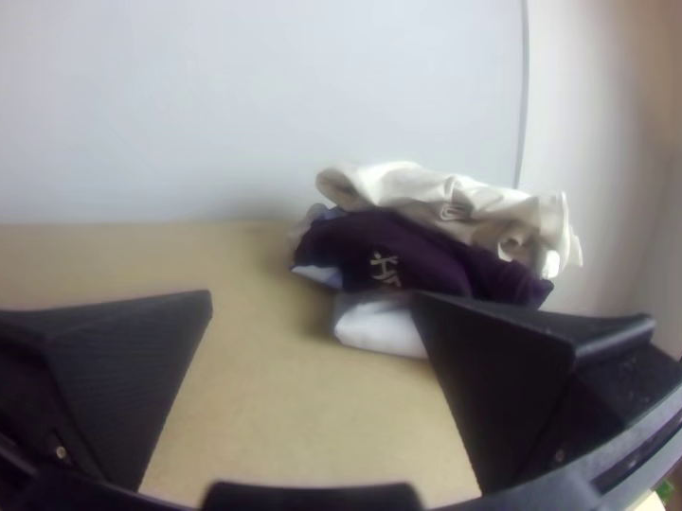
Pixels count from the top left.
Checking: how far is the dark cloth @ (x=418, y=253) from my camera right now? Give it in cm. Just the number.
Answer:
26.7
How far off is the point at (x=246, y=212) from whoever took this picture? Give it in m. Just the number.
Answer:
0.670
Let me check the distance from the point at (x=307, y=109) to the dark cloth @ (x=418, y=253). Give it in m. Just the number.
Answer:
0.450
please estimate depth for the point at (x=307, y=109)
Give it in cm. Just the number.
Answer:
59.1
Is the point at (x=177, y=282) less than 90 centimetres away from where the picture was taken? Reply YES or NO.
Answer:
YES
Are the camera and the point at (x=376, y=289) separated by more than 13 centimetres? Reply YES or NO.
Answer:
YES
